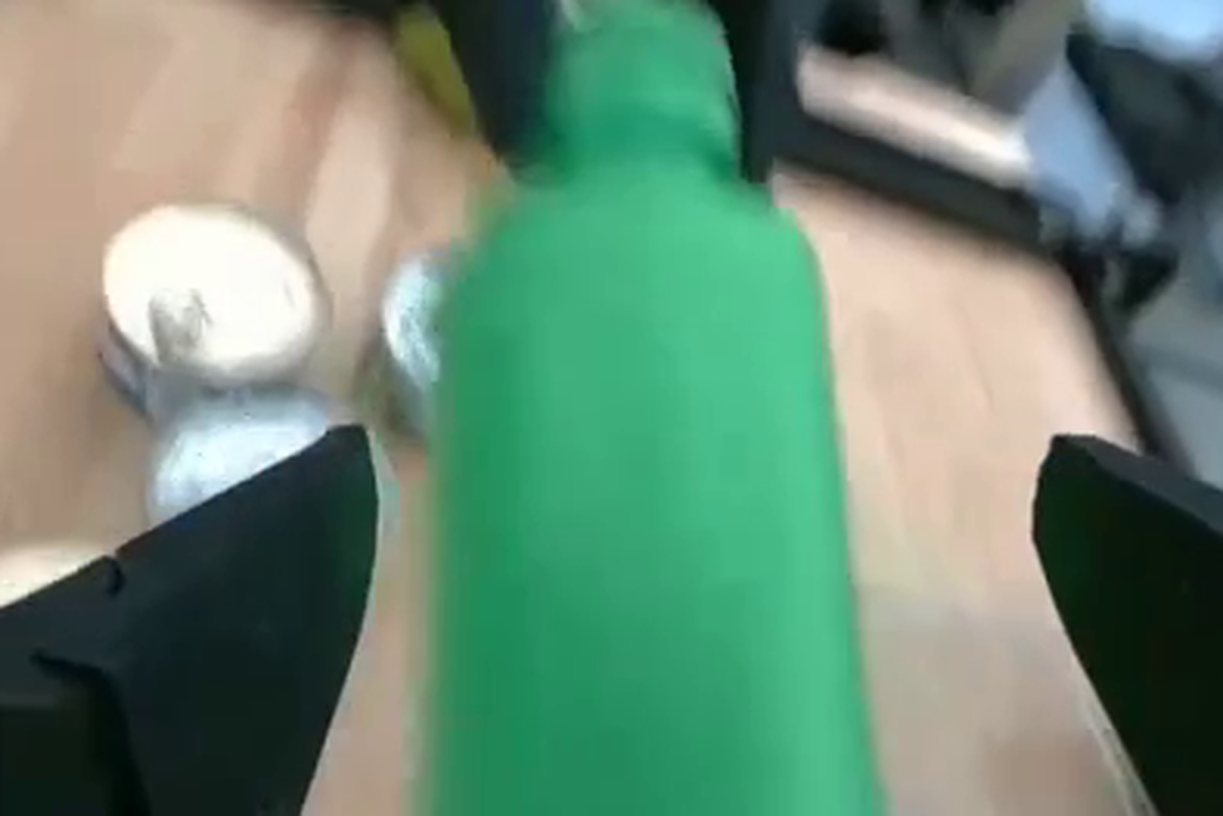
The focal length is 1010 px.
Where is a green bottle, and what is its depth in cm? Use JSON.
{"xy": [650, 702], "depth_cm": 12.5}
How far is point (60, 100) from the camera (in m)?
0.464
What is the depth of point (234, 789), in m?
0.075
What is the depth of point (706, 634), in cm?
12.7
